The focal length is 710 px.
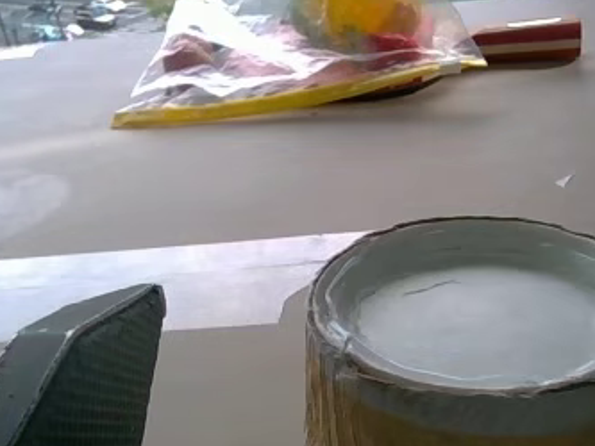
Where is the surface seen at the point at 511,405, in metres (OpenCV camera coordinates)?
(0.024, 0.020, 0.077)

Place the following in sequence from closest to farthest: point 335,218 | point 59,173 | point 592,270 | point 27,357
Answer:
point 27,357 → point 592,270 → point 335,218 → point 59,173

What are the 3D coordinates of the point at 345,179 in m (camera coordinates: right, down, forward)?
(0.024, -0.022, 0.354)

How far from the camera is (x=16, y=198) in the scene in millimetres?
392

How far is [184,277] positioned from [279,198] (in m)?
0.073

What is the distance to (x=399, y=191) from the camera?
0.333 metres

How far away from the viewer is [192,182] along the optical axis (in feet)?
1.241

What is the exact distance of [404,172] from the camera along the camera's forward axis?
13.93 inches

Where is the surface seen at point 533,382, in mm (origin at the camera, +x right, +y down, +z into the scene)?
(27, 18, 79)

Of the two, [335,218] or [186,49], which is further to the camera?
[186,49]

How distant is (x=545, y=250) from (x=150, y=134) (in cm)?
37.5

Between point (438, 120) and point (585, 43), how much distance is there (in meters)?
0.164

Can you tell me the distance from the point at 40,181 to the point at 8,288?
0.118 meters

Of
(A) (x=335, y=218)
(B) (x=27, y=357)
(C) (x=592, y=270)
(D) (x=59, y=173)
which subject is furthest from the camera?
(D) (x=59, y=173)

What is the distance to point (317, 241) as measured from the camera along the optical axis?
301mm

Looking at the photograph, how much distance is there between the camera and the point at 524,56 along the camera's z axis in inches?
18.29

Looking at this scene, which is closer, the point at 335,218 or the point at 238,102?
the point at 335,218

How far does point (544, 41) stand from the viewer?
0.453 metres

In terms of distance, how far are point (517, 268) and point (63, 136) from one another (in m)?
0.416

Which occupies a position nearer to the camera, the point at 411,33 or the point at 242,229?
the point at 242,229

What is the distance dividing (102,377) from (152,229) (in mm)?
260

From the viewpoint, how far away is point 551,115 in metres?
0.393

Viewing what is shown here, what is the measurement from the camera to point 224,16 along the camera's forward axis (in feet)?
1.680
